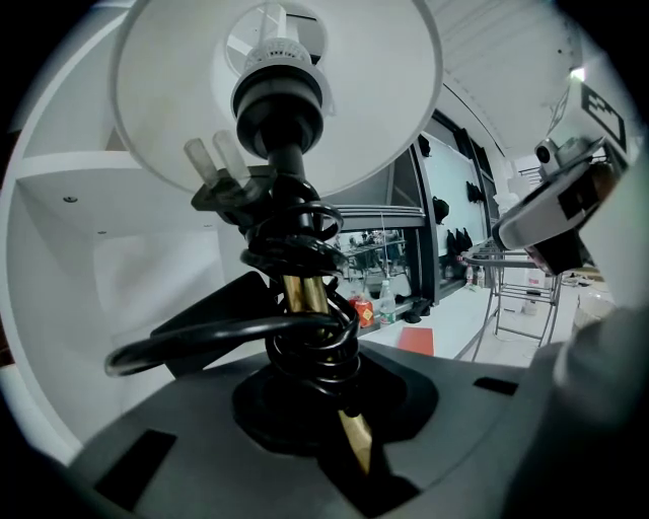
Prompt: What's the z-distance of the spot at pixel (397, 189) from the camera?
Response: ~113.8 cm

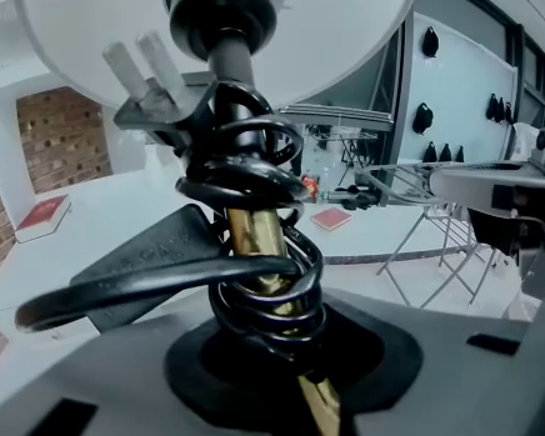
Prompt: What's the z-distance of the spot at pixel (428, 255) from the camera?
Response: ~138.9 cm

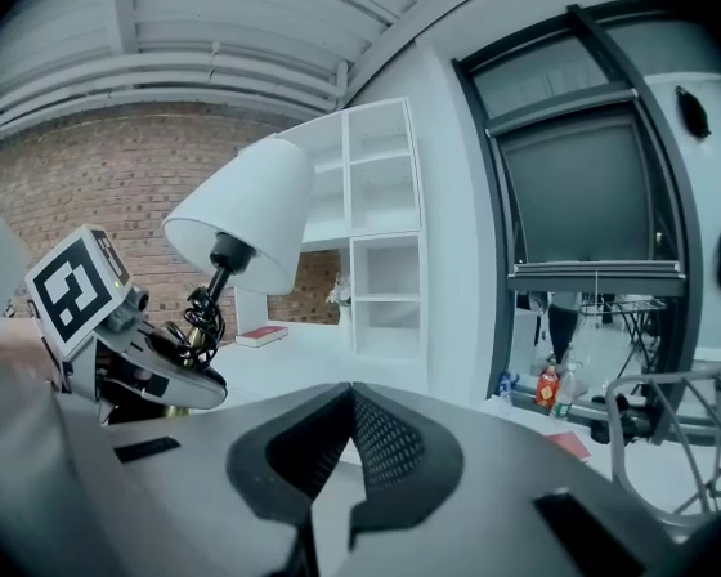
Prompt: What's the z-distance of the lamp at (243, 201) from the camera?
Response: ~14.3 cm

